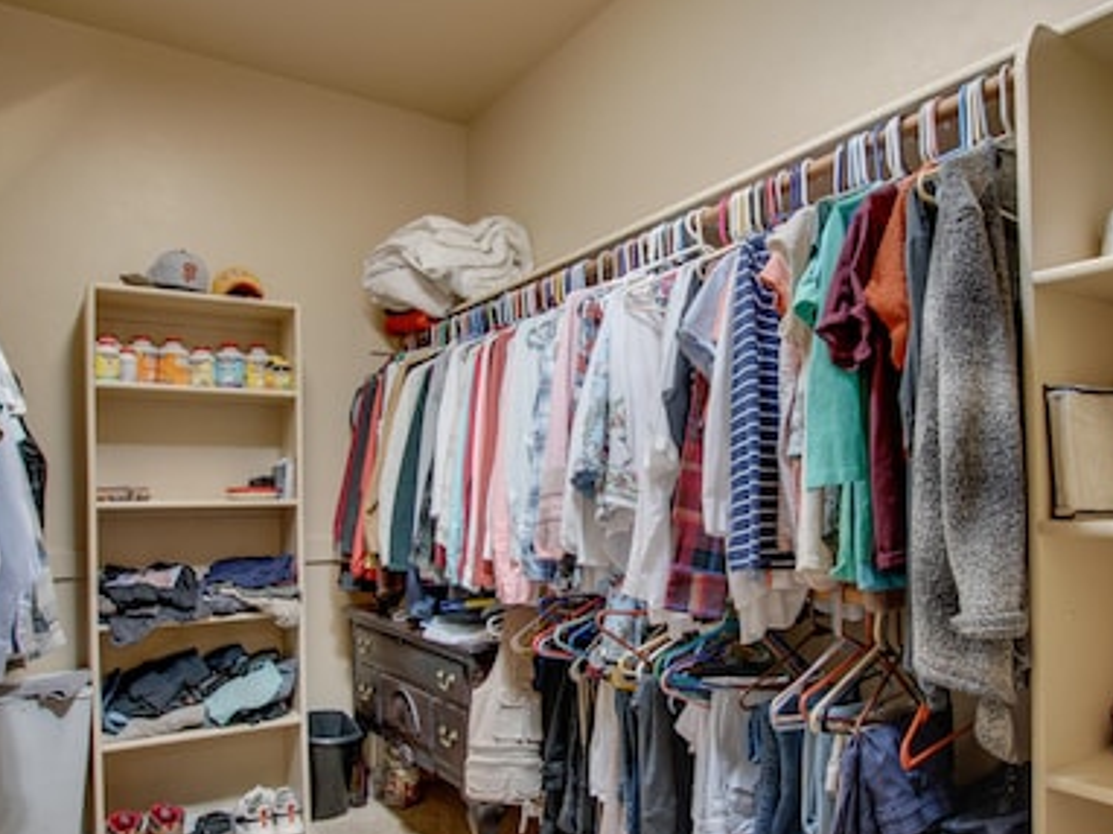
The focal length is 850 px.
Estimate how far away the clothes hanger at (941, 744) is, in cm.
135.2
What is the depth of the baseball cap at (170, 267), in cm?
281.1
